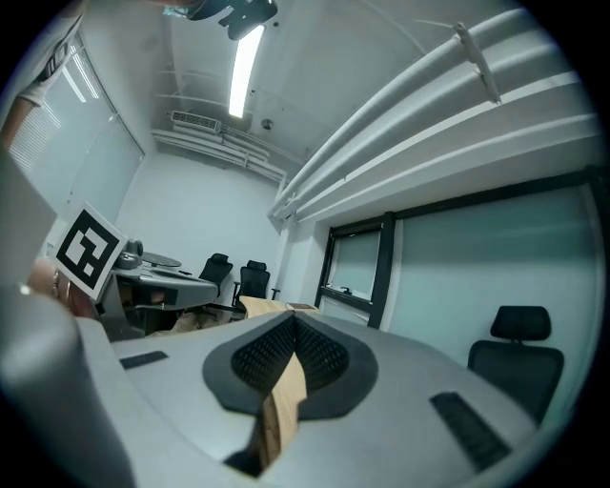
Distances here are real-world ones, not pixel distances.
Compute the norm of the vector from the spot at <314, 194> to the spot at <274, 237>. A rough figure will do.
Approximately 144 centimeters
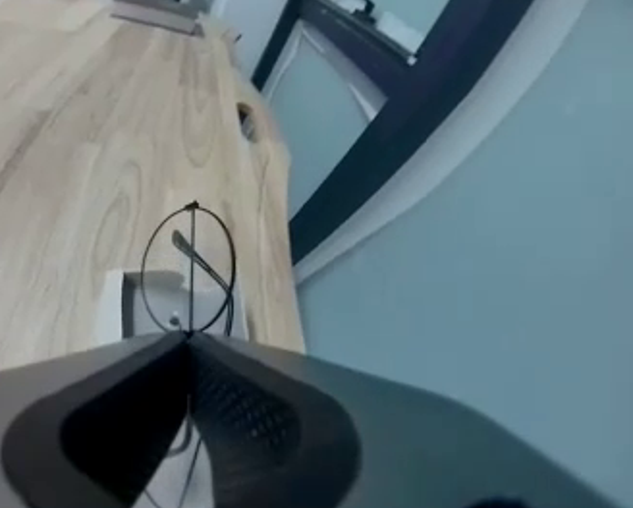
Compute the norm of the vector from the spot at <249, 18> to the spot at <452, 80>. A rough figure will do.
Approximately 100 centimeters
